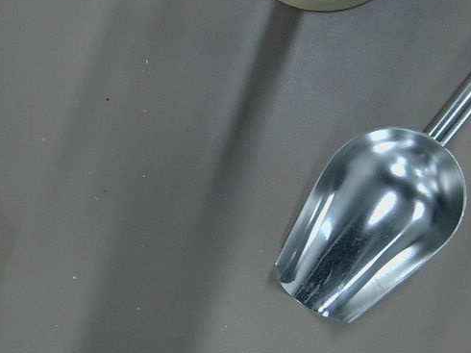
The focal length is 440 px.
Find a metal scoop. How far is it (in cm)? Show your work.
Pixel: (372, 226)
Opposite edges: (381, 129), (461, 220)
Apparent span = √((461 − 381)² + (220 − 129)²) = 121 px
Actual span ≈ 8.0 cm
Distance = focal length × actual span / apparent span = 440 × 8.0 / 121 = 29.1 cm
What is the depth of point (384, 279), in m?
0.309
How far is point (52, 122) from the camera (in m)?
0.349
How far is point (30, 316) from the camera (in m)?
0.342
